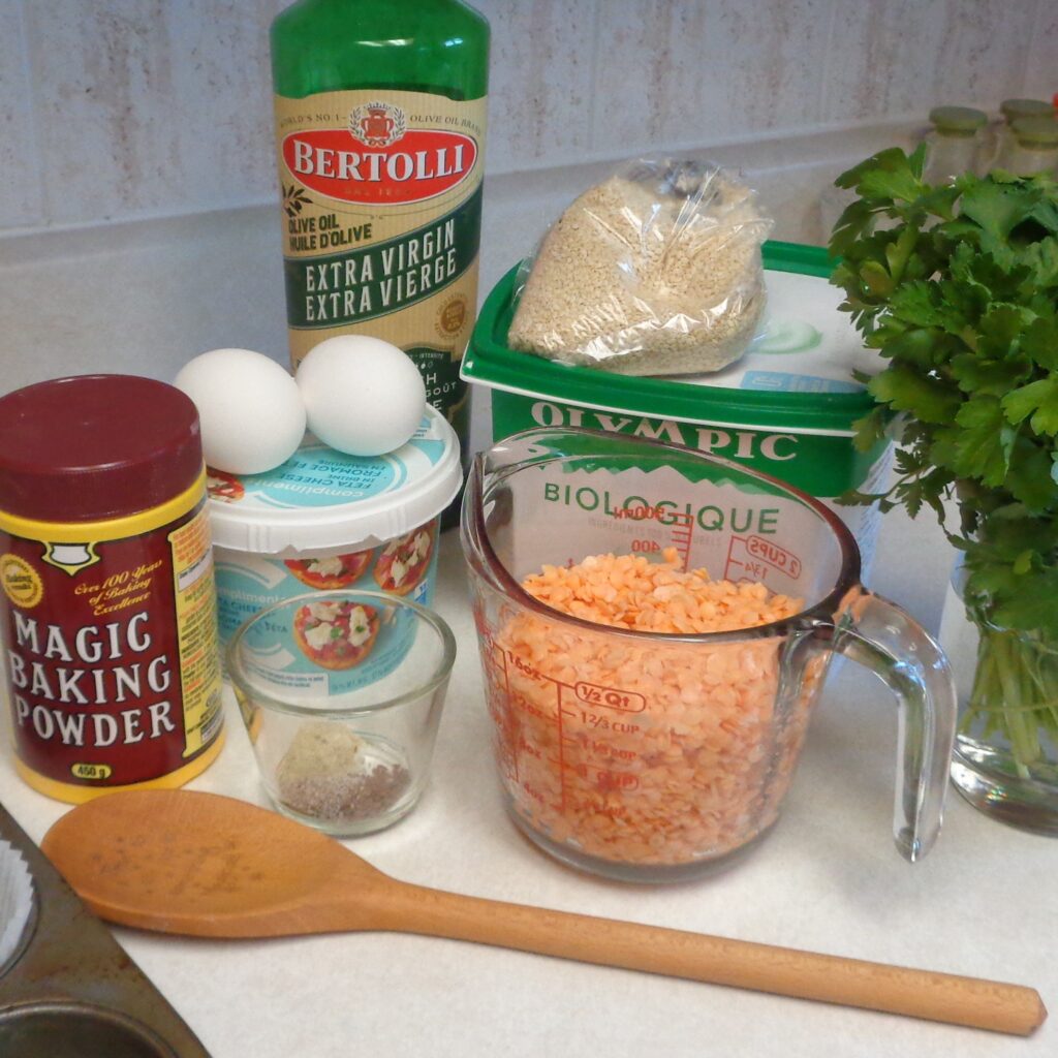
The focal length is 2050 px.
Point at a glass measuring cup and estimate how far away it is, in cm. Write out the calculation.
Position in the image: (677, 699)
Edges: (466, 504), (931, 839)
Span in pixels = √((931 − 466)² + (839 − 504)²) = 573 px
Physical span ≈ 17.4 cm
Depth = focal length × physical span ÷ span in pixels = 2050 × 17.4 ÷ 573 = 62.3 cm
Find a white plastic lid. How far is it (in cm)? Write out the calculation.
Position in the image: (337, 495)
Edges: (210, 523), (459, 468)
Span in pixels = √((459 − 210)² + (523 − 468)²) = 255 px
Physical span ≈ 8.5 cm
Depth = focal length × physical span ÷ span in pixels = 2050 × 8.5 ÷ 255 = 68.3 cm
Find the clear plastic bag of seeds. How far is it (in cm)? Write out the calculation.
Position in the image: (648, 274)
Edges: (508, 338), (768, 219)
Span in pixels = √((768 − 508)² + (338 − 219)²) = 286 px
Physical span ≈ 10.2 cm
Depth = focal length × physical span ÷ span in pixels = 2050 × 10.2 ÷ 286 = 73.1 cm
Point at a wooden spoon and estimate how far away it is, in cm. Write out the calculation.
Position in the image: (339, 894)
Edges: (50, 842), (1043, 1020)
Span in pixels = √((1043 − 50)² + (1020 − 842)²) = 1009 px
Physical span ≈ 29.9 cm
Depth = focal length × physical span ÷ span in pixels = 2050 × 29.9 ÷ 1009 = 60.7 cm
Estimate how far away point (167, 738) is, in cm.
65.7
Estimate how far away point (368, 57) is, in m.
0.71
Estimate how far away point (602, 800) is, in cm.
62.2
